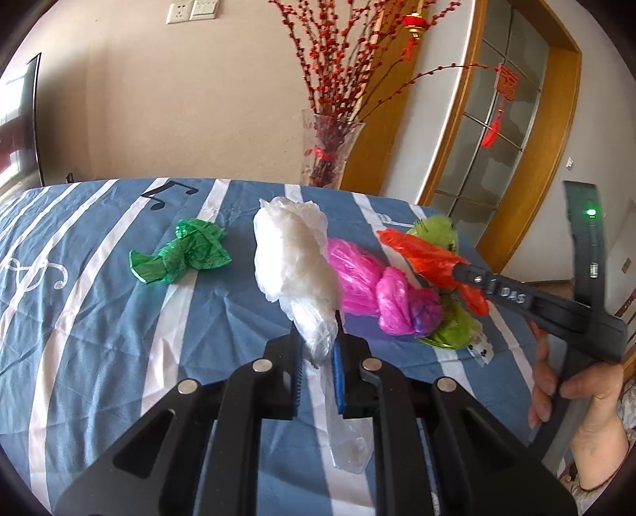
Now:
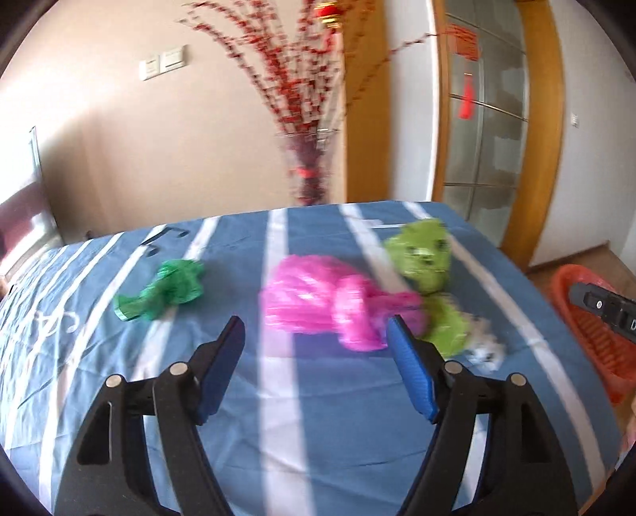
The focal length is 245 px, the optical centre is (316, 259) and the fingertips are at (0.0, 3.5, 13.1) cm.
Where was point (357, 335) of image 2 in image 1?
[397, 321]
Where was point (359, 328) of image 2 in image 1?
[400, 314]
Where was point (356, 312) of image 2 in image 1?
[402, 301]
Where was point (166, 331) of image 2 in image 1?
[186, 298]
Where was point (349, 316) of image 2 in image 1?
[395, 303]
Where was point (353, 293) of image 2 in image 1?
[399, 283]
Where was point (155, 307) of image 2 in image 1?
[175, 270]
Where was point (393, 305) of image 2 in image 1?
[426, 299]
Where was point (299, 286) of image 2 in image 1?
[344, 269]
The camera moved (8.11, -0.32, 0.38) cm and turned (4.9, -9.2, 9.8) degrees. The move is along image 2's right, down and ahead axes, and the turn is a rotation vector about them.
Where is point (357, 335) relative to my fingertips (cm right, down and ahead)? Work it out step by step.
Match in image 1: (397, 321)
Lens distortion: small
Corrected for the turn = (397, 321) rotated by (-4.9, 9.2, -9.8) degrees = (459, 329)
Shift in x = 459 - 357 = 102 px
Pixels from centre = 459 - 316 = 143 px
Depth = (focal length * move right - pixels from centre * move ahead) / shift = (245 * 8.11 - 143 * 0.38) / 102 = (1986.95 - 54.34) / 102 = 1932.61 / 102 = 18.9 cm
Right of the camera: about 3.3 cm
Down from the camera: about 6.1 cm
From the fingertips = (right, down, depth) - fingertips = (3.3, 6.1, 18.9) - (0.0, 3.5, 13.1) = (3.3, 2.6, 5.8) cm
Is that point where the fingertips would close? no
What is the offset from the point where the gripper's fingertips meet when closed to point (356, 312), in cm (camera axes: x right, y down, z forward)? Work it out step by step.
Match in image 1: (402, 301)
Lens distortion: small
Corrected for the turn = (402, 301) rotated by (-4.9, 9.2, -9.8) degrees = (460, 307)
Shift in x = 460 - 356 = 104 px
Pixels from centre = 460 - 316 = 144 px
Depth = (focal length * move right - pixels from centre * move ahead) / shift = (245 * 8.11 - 144 * 0.38) / 104 = (1986.95 - 54.72) / 104 = 1932.23 / 104 = 18.6 cm
Right of the camera: about 3.2 cm
Down from the camera: about 4.2 cm
From the fingertips = (right, down, depth) - fingertips = (3.2, 4.2, 18.6) - (0.0, 3.5, 13.1) = (3.2, 0.7, 5.5) cm
Is that point where the fingertips would close? no
